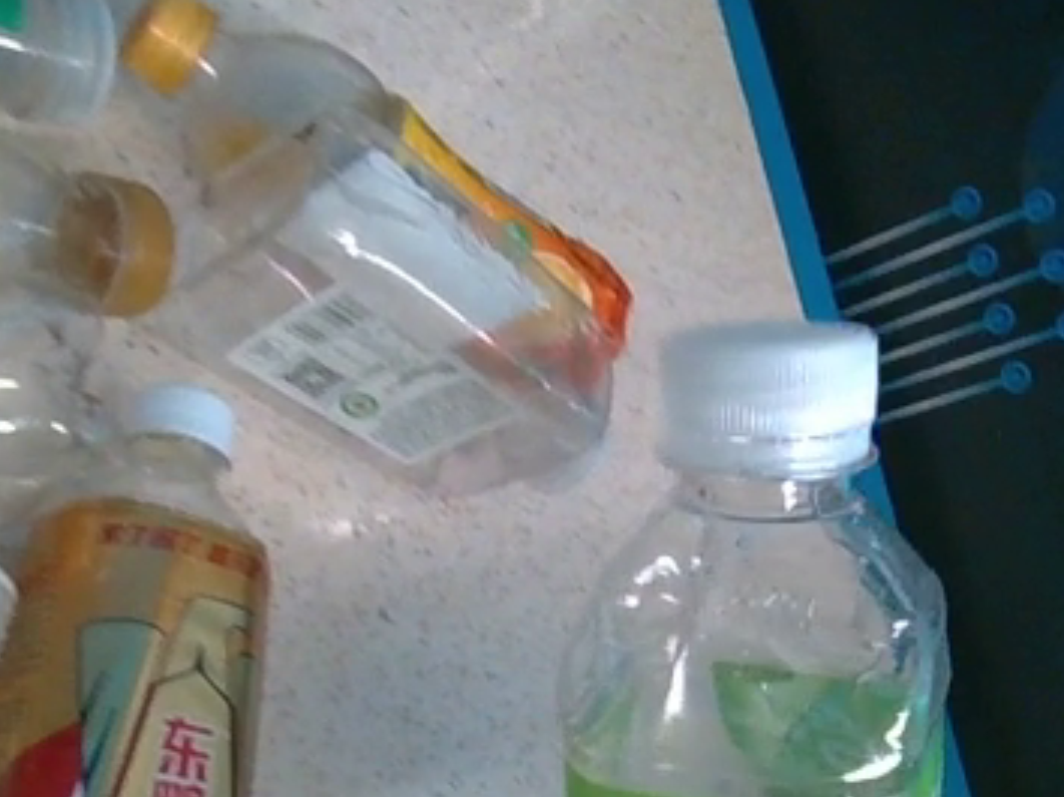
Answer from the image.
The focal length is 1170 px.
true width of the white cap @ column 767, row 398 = 2cm
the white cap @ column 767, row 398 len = 3cm
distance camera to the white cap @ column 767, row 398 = 17cm
